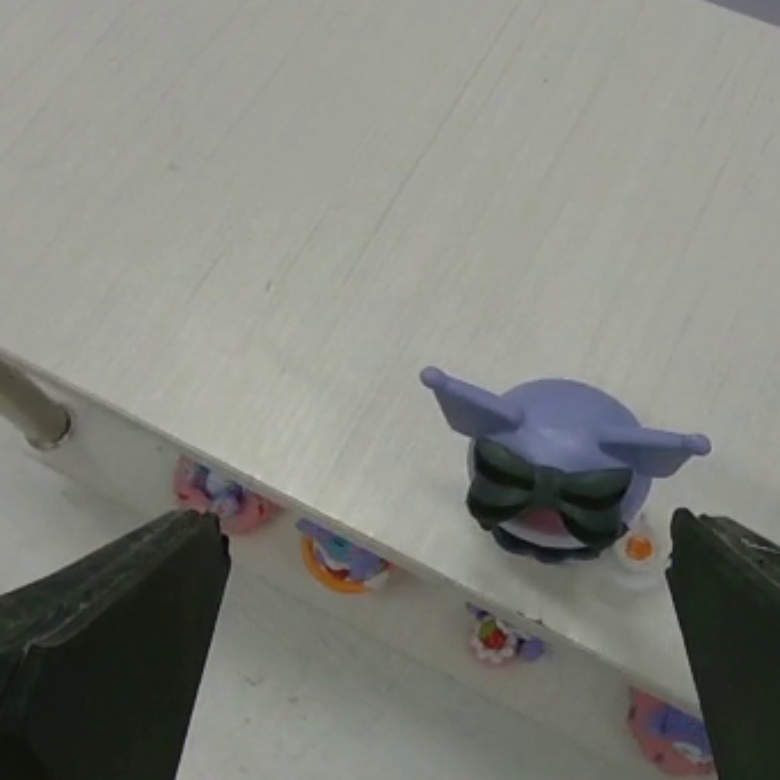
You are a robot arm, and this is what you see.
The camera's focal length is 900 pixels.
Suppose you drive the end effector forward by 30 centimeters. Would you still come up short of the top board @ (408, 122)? No
